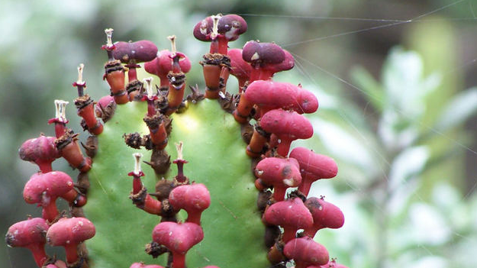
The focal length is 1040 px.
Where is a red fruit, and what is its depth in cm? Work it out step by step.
Position in the image: (280, 97)
Edges: (245, 92), (318, 103)
Apparent size = sqrt((318 - 245)^2 + (103 - 92)^2) = 74 px
True size: about 2.0 cm
Distance = focal length * true size / apparent size = 1040 * 2.0 / 74 = 28.1 cm
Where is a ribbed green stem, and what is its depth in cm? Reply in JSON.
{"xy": [222, 245], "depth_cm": 29.8}
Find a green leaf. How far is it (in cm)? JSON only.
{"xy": [460, 109], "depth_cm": 49.6}
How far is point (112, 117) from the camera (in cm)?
31.1
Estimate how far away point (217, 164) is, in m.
0.30
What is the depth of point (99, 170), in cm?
30.5
